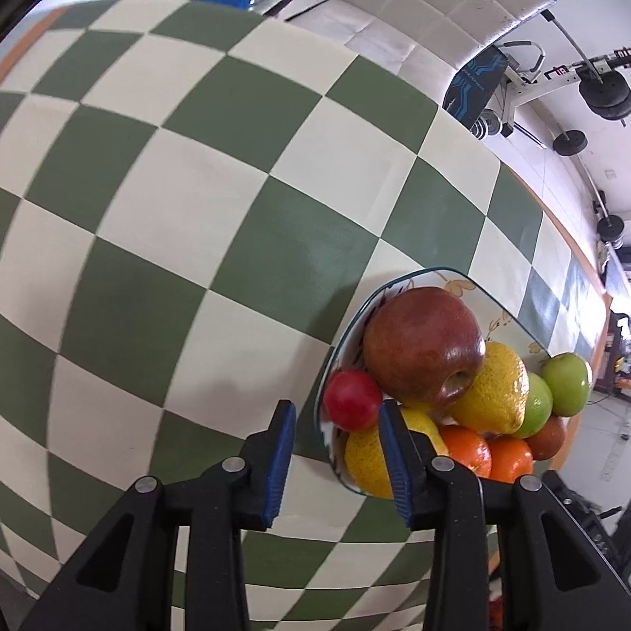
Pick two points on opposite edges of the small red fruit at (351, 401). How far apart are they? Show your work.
Physical size ≈ 3.2 cm
Edges: (343, 431), (360, 370)
Size in pixels = sqrt((360 - 343)^2 + (431 - 370)^2) = 63 px
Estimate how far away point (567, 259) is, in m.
0.271
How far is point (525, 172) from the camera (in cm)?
123.9
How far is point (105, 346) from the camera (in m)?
0.133
